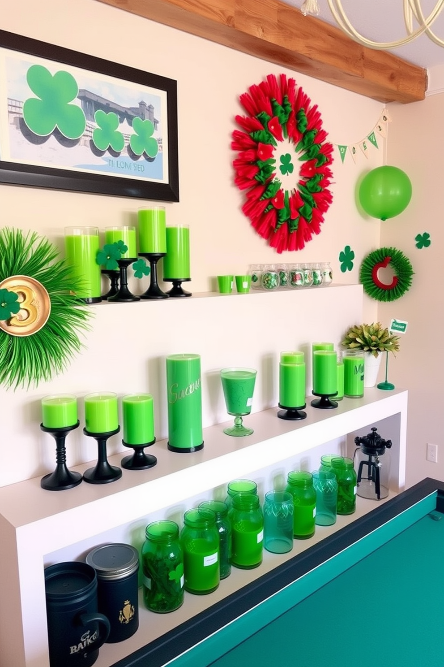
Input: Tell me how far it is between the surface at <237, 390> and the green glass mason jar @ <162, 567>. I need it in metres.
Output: 0.386 m.
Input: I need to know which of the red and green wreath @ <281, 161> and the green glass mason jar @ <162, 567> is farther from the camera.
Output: The red and green wreath.
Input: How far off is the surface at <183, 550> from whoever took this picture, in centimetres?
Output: 155.5 cm.
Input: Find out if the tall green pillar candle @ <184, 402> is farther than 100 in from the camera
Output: Nope.
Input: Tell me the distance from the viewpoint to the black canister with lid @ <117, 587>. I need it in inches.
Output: 55.8 in.
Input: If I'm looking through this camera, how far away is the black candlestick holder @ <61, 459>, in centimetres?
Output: 137.8 cm.
